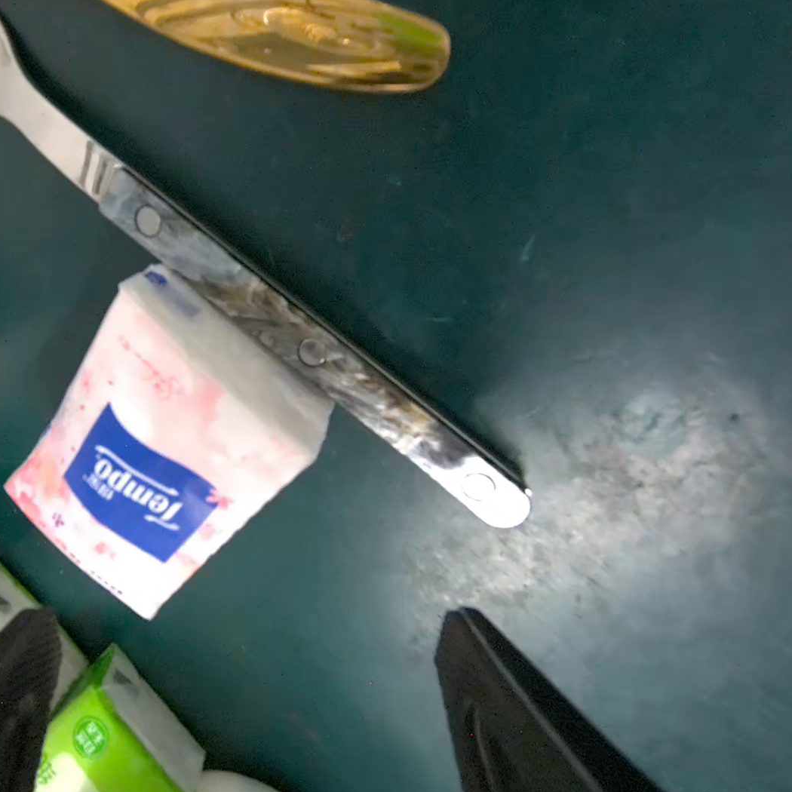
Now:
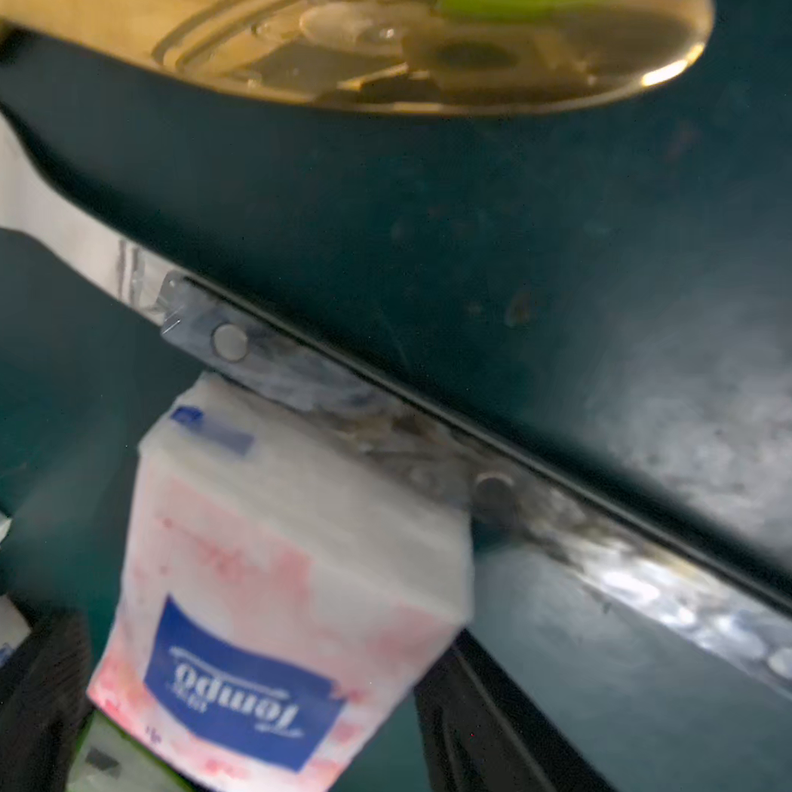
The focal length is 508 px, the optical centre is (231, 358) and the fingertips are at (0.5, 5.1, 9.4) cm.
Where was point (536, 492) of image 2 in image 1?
[338, 354]
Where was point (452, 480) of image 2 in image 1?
[287, 343]
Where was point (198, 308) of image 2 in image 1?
[128, 192]
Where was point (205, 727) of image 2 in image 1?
[105, 514]
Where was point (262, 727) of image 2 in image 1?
[151, 518]
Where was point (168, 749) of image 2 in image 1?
[68, 532]
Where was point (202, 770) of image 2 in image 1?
[90, 552]
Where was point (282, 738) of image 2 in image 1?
[163, 529]
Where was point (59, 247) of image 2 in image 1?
[29, 131]
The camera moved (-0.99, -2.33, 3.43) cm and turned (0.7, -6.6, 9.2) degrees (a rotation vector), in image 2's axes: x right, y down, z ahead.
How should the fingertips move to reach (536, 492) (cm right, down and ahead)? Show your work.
Same point in image 1: (338, 354)
Lens distortion: small
With the camera's turn undone = (338, 354) rotated by (-0.7, 6.6, -9.2) degrees = (399, 338)
Disparity in y = 338 - 492 = -154 px
Pixels from centre = 338 - 358 = -20 px
Depth = (focal length * move down - pixels from centre * move ahead) / disparity = (508 * (-2.33) - (-20) * 3.43) / (-154) = (-1183.64 - (-68.6)) / (-154) = -1115.04 / (-154) = 7.2 cm
Right of the camera = (x - centre x) * depth / focal length = (536 - 231) * 7.2 / 508 = 4.3 cm
Down from the camera = (y - centre y) * depth / focal length = (492 - 358) * 7.2 / 508 = 1.9 cm
From the fingertips = (right, down, depth) - fingertips = (4.3, 1.9, 7.2) - (0.5, 5.1, 9.4) = (3.8, -3.2, -2.2) cm
Would the fingertips close on that exact spot? no
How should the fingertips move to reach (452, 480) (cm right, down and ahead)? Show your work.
Same point in image 1: (287, 343)
Lens distortion: small
With the camera's turn undone = (287, 343) rotated by (-0.7, 6.6, -9.2) degrees = (344, 335)
Disparity in y = 335 - 480 = -145 px
Pixels from centre = 335 - 358 = -23 px
Depth = (focal length * move down - pixels from centre * move ahead) / disparity = (508 * (-2.33) - (-23) * 3.43) / (-145) = (-1183.64 - (-78.89)) / (-145) = -1104.75 / (-145) = 7.6 cm
Right of the camera = (x - centre x) * depth / focal length = (452 - 231) * 7.6 / 508 = 3.3 cm
Down from the camera = (y - centre y) * depth / focal length = (480 - 358) * 7.6 / 508 = 1.8 cm
From the fingertips = (right, down, depth) - fingertips = (3.3, 1.8, 7.6) - (0.5, 5.1, 9.4) = (2.8, -3.3, -1.8) cm
Would the fingertips close on that exact spot? no
